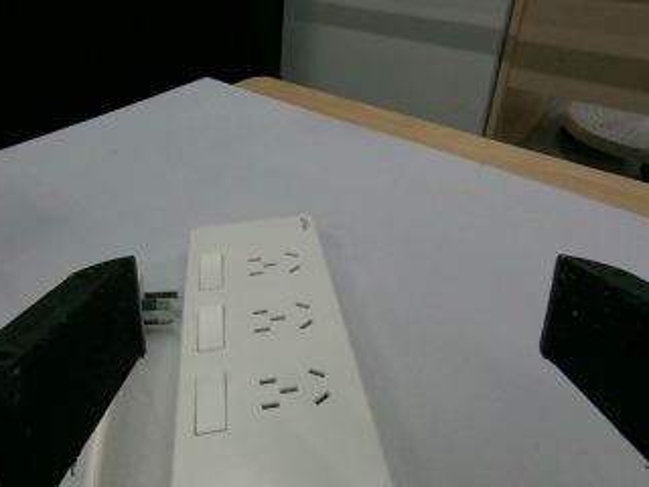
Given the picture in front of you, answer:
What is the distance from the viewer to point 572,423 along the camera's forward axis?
0.213 metres

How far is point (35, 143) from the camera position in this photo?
45.6 cm

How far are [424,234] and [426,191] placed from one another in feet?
0.194

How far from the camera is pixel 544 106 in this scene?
1785mm

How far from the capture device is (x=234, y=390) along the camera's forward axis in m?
0.198

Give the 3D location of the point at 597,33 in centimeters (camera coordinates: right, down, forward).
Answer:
(68.6, -53.0, 114.0)

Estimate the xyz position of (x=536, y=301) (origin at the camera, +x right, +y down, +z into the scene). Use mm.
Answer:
(129, 35, 275)

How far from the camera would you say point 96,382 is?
0.074 meters

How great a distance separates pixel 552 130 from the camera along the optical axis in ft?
5.844

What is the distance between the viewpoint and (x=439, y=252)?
1.018ft

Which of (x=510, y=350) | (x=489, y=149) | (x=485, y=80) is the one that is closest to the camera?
(x=510, y=350)

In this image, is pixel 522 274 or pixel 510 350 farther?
pixel 522 274

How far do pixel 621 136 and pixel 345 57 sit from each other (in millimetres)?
971

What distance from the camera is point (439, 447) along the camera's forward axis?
203 millimetres

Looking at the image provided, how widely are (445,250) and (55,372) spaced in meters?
0.278

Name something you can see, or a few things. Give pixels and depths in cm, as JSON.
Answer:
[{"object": "white power strip", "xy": [266, 366], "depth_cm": 20.9}]

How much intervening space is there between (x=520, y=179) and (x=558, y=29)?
3.436ft

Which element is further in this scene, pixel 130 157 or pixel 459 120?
pixel 459 120
